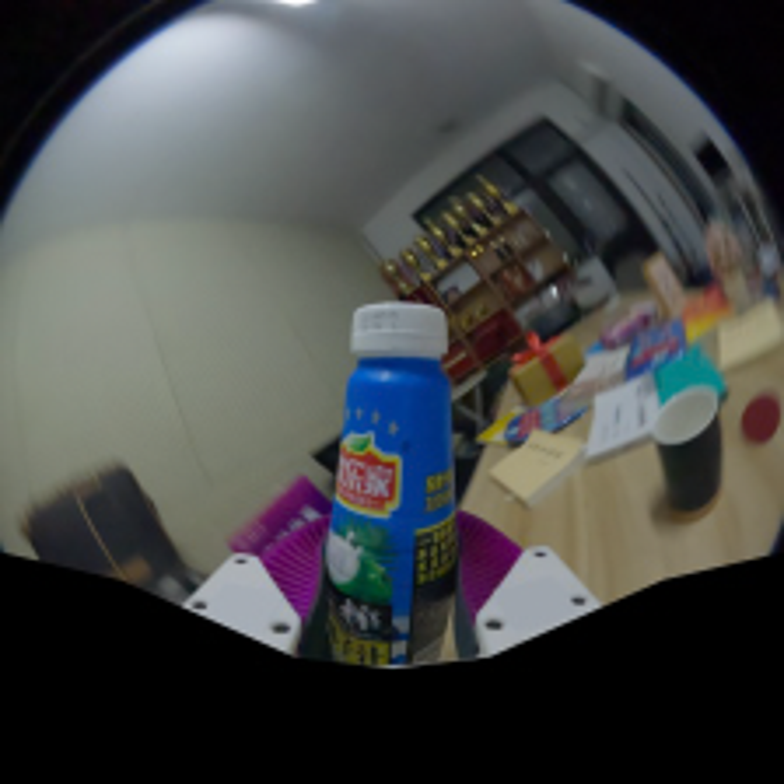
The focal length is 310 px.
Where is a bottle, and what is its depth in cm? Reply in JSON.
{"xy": [390, 551], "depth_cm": 8.8}
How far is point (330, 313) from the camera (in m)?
2.440
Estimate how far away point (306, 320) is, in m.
2.190
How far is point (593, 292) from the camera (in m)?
2.545
